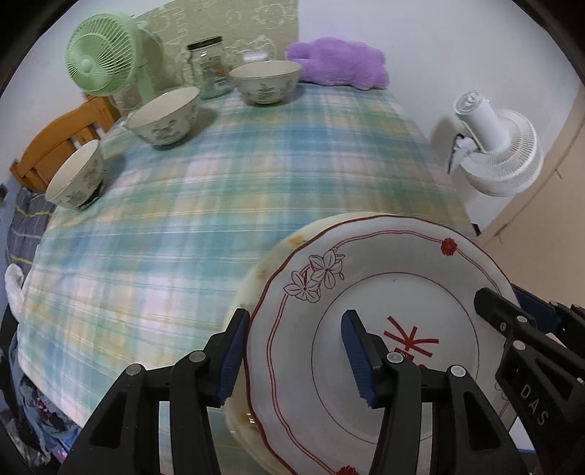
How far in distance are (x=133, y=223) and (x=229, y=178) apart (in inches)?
5.20

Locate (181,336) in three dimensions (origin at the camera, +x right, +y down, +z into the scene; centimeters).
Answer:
(-9.6, 6.9, 16.4)

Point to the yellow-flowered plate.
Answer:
[292, 241]

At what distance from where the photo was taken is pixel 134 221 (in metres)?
0.220

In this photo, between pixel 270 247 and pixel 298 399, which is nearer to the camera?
pixel 298 399

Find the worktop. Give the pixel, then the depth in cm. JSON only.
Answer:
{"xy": [226, 190], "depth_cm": 23.5}

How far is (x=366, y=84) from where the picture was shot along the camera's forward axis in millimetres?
363

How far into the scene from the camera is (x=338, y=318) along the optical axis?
124mm

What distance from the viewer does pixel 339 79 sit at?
1.196ft

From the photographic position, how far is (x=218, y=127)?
11.87 inches

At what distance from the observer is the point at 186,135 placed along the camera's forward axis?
297 millimetres

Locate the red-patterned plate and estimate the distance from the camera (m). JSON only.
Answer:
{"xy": [395, 292], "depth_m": 0.129}

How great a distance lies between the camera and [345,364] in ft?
0.365

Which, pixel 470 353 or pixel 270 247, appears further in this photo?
pixel 270 247

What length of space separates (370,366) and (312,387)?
0.044m

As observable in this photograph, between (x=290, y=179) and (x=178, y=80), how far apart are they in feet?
1.684

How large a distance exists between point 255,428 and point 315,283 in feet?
0.309

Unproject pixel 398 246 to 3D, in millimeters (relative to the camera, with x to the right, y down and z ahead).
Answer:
(66, -5, 133)

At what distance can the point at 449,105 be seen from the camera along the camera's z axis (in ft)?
1.437

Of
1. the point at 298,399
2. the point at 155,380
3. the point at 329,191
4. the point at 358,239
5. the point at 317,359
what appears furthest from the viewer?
the point at 329,191
